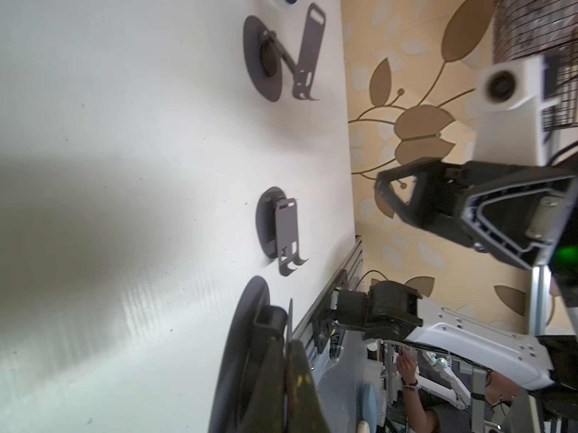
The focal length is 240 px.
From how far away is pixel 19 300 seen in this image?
0.114m

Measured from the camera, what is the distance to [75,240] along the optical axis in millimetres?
132

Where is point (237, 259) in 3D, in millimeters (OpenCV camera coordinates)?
(-53, 42, 249)

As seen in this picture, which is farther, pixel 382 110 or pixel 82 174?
pixel 382 110

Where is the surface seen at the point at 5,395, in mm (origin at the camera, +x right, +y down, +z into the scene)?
(-132, 78, 111)

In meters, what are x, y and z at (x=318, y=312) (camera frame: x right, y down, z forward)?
(0.049, 0.154, 0.416)

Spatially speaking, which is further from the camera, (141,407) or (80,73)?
(141,407)

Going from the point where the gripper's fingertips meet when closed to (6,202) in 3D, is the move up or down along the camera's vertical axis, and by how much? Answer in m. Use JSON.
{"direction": "up", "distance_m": 0.056}

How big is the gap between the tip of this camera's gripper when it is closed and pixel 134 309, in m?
0.120

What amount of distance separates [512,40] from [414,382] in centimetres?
130.1

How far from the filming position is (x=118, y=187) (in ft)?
0.495

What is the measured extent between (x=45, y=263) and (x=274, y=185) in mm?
226

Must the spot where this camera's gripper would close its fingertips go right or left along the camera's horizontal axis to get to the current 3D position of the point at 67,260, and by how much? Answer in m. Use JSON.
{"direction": "left", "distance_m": 0.119}

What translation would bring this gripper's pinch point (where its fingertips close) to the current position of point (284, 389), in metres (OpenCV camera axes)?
(0.000, -0.002, -0.022)

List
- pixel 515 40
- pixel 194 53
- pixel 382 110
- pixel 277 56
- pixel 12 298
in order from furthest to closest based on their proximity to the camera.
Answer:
pixel 382 110 > pixel 515 40 > pixel 277 56 > pixel 194 53 > pixel 12 298

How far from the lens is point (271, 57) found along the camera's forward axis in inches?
11.98

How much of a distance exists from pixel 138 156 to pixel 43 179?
5.1 centimetres

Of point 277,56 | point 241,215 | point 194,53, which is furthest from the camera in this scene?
point 277,56

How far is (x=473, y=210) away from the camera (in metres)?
0.172

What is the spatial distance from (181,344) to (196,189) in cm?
11.6

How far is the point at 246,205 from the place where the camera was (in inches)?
10.31

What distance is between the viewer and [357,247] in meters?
0.715

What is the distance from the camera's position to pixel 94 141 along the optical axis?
0.140 m

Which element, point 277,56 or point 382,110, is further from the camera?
point 382,110

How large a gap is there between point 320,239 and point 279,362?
0.378 metres

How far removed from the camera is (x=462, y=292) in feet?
2.194

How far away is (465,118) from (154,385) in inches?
29.66
